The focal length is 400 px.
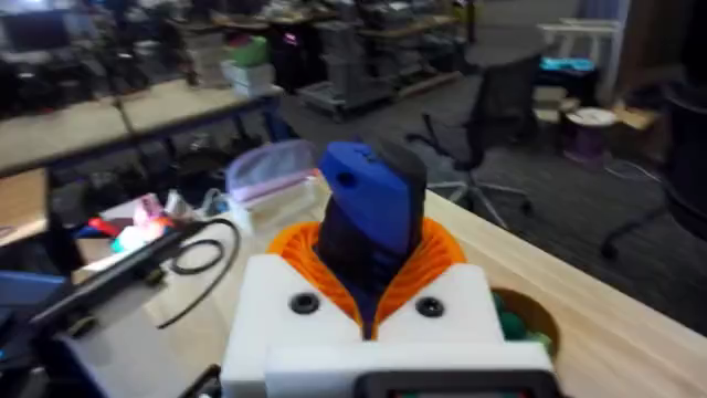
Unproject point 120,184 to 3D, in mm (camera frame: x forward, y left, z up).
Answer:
(2659, 1562, 60)

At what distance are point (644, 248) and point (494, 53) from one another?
4350 millimetres

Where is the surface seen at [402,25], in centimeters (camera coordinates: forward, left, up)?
(452.7, -49.6, 187.4)

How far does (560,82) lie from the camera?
3182mm

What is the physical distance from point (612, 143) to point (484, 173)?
0.954 meters

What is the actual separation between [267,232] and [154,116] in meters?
1.773

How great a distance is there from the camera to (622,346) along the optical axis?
566 millimetres

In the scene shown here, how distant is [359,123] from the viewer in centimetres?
396.2

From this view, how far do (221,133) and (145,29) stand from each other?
1025 millimetres

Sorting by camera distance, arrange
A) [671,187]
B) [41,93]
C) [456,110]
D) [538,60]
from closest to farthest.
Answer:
[671,187], [538,60], [41,93], [456,110]

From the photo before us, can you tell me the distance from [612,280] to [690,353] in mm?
1527

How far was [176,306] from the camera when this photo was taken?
728 mm

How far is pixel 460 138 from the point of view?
1.914 metres

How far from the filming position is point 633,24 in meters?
2.981

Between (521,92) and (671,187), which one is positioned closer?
(671,187)

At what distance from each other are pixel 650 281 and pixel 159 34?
3.803 metres

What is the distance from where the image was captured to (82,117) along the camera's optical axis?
2.365m

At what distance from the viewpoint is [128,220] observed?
1.135 meters

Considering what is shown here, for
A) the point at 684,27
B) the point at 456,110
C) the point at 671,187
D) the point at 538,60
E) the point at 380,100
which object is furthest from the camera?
the point at 380,100

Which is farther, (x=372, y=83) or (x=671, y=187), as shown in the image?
(x=372, y=83)

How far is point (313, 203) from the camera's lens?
0.985 meters

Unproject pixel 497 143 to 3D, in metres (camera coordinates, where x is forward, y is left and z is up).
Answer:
(1.932, -0.665, 0.239)

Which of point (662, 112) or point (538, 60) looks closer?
point (538, 60)
